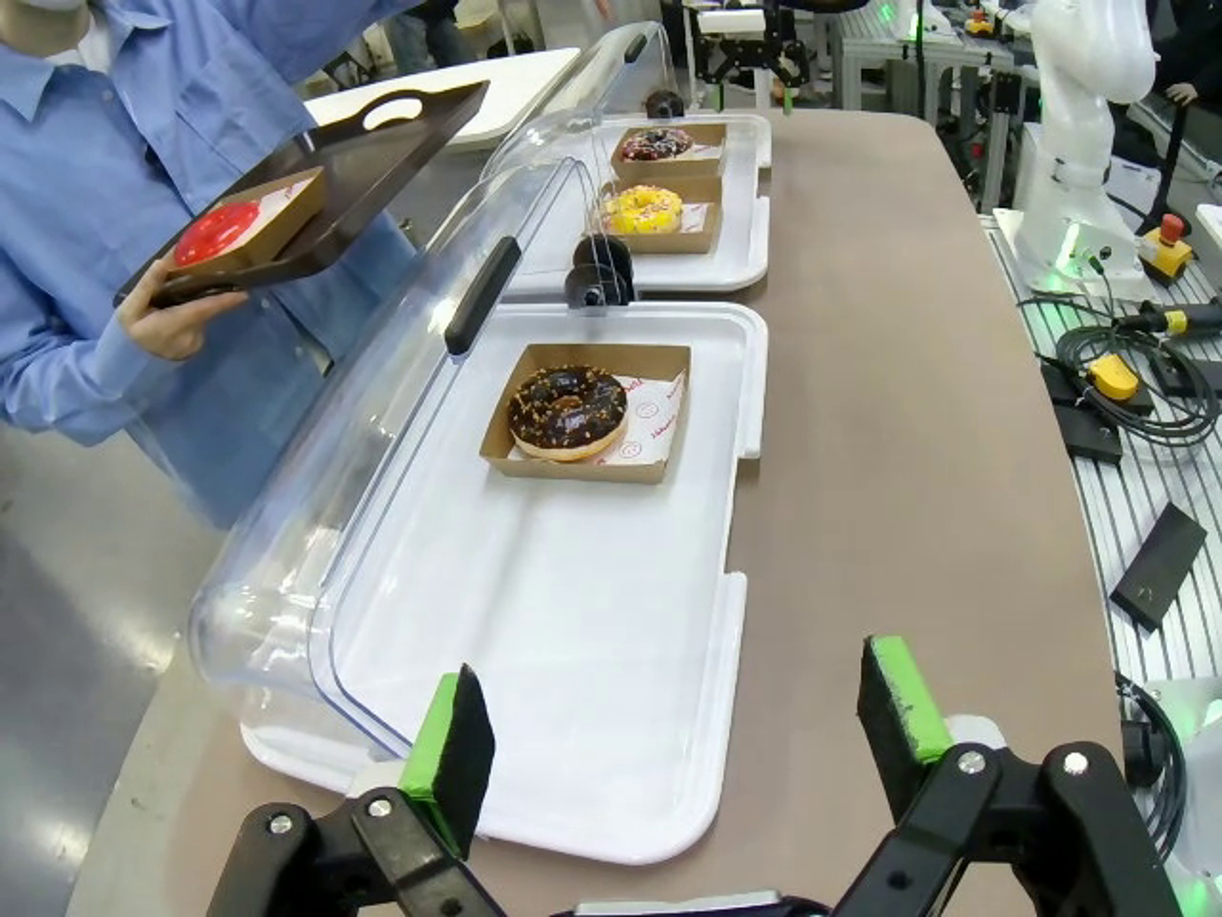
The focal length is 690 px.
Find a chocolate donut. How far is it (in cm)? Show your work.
Pixel: (569, 409)
Endpoints: (508, 413), (625, 413)
Size in the image = 625 - 508 = 117 px
Actual size ≈ 9.0 cm
Distance = focal length * actual size / size in the image = 690 * 9.0 / 117 = 53.1 cm
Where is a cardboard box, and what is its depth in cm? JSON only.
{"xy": [652, 362], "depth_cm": 56.4}
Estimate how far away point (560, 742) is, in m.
0.379
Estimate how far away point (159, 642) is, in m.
1.528
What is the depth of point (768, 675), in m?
0.392
